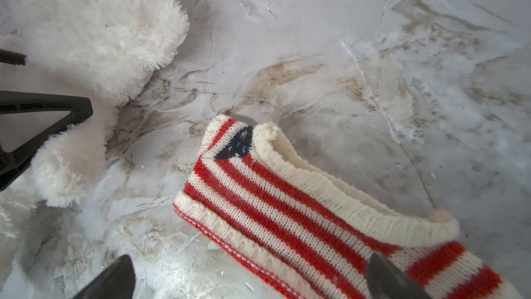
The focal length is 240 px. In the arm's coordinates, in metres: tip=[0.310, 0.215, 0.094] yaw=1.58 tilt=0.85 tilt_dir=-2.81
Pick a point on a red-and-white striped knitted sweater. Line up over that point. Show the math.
Red-and-white striped knitted sweater: pixel (299, 227)
Going straight down, the gripper lands at: (284, 247)
Gap right in the image ≈ 0.010 m
Gap up in the image ≈ 0.011 m
Image right, in the arm's axes = (cos(yaw), sin(yaw)) = (cos(1.58), sin(1.58)) = (-0.009, 1.000)
Image up, in the arm's axes = (-sin(yaw), cos(yaw)) = (-1.000, -0.009)
Move = gap right × image right + gap up × image up = 0.010 × (-0.009, 1.000) + 0.011 × (-1.000, -0.009) = (-0.011, 0.010) m
Goal = tip + move = (0.310, 0.215) + (-0.011, 0.010) = (0.299, 0.225) m
Length of the move = √((-0.011)² + 0.010²) = 0.015 m
Lined up to begin with (within 0.02 m)? 0.015 < 0.02, so yes
